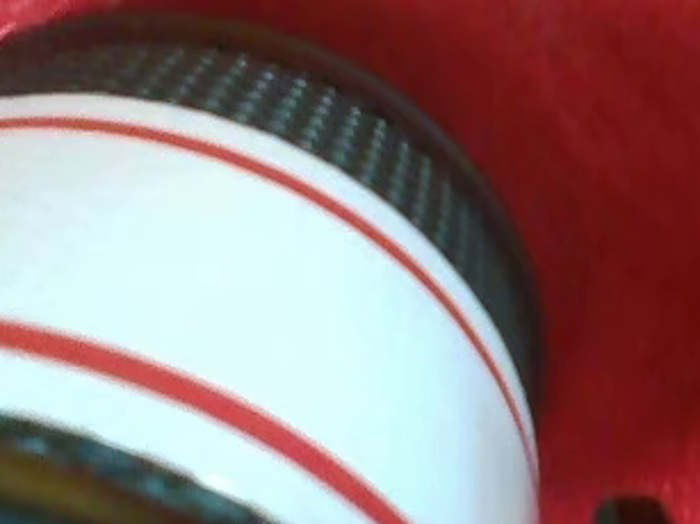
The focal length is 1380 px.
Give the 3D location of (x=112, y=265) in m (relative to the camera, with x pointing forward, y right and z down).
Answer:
(0.101, -0.017, 0.000)

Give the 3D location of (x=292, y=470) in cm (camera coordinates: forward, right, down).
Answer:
(9.1, -0.4, 1.4)

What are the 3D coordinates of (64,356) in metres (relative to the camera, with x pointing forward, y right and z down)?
(0.090, -0.018, 0.006)

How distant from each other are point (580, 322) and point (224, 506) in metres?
0.106

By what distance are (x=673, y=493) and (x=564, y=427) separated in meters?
0.020

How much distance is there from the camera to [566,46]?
0.169 metres

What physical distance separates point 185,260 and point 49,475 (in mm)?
27

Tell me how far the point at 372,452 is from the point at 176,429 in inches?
0.65

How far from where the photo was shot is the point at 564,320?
0.600 ft

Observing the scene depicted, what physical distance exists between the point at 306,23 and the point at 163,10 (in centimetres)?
1.7

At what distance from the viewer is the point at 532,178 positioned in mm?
176

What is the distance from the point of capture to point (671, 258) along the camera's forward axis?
17.9 centimetres

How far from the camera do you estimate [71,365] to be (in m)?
0.090

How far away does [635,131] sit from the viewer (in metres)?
0.173

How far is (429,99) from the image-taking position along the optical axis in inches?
6.78

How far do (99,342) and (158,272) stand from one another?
1.0 centimetres

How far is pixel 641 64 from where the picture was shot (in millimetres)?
170

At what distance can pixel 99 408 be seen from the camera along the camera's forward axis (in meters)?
0.087
